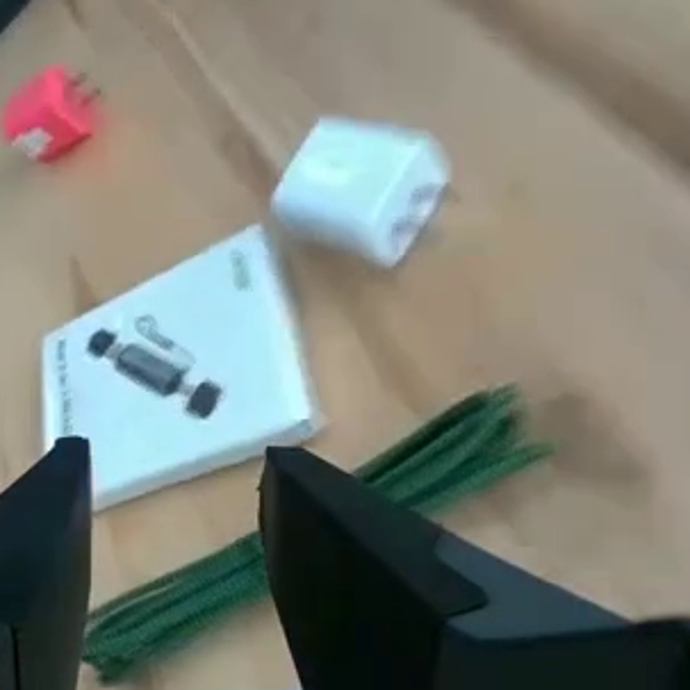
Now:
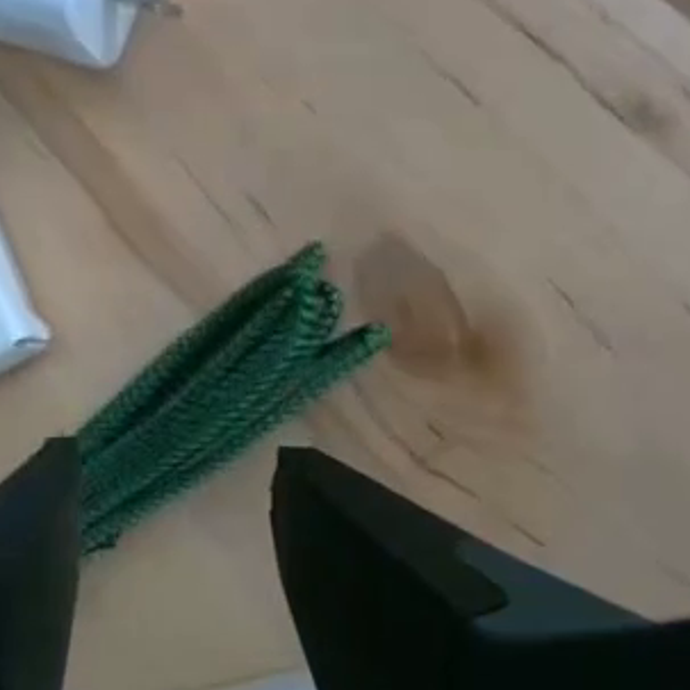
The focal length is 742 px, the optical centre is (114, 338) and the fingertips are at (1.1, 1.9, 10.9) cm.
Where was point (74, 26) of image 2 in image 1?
[371, 241]
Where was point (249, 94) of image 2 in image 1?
[481, 292]
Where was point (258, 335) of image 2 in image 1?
[461, 437]
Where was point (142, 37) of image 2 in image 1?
[414, 252]
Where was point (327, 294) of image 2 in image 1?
[514, 418]
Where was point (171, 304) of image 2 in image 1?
[408, 415]
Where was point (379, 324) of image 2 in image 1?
[547, 443]
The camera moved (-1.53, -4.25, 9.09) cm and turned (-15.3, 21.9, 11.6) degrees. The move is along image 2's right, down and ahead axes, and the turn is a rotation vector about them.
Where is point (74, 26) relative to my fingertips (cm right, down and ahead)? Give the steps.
In image 1: (371, 241)
Lens distortion: small, but the shift is too small to rely on once the turn is undone
Depth by eye ≈ 14.4 cm
Right of the camera = (x − centre x) × depth ÷ focal length = (74 − 114) × 14.4 ÷ 742 = -0.8 cm
Down from the camera = (y − centre y) × depth ÷ focal length = (26 − 338) × 14.4 ÷ 742 = -6.1 cm
From the fingertips = (right, down, depth) − fingertips = (-0.8, -6.1, 14.4) − (1.1, 1.9, 10.9) = (-1.9, -8.0, 3.5) cm
If I closed now, would that point be between the fingertips? no
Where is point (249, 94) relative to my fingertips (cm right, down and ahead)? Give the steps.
In image 1: (481, 292)
Lens distortion: small
Without the rotation = (481, 292) rotated by (15.3, -21.9, -11.6) degrees = (148, 56)
Parallax in x = 148 − 249 = -101 px
Pixels from centre = 148 − 114 = 34 px
Depth = (focal length × move right − pixels from centre × move ahead) ÷ parallax = (742 × (-1.53) − 34 × 9.09) ÷ (-101) = (-1135.26 − 309.06) ÷ (-101) = -1444.32 ÷ (-101) = 14.3 cm
Right of the camera = (x − centre x) × depth ÷ focal length = (249 − 114) × 14.3 ÷ 742 = 2.6 cm
Down from the camera = (y − centre y) × depth ÷ focal length = (94 − 338) × 14.3 ÷ 742 = -4.7 cm
From the fingertips = (right, down, depth) − fingertips = (2.6, -4.7, 14.3) − (1.1, 1.9, 10.9) = (1.5, -6.6, 3.4) cm
If I closed now, would that point be between the fingertips? no
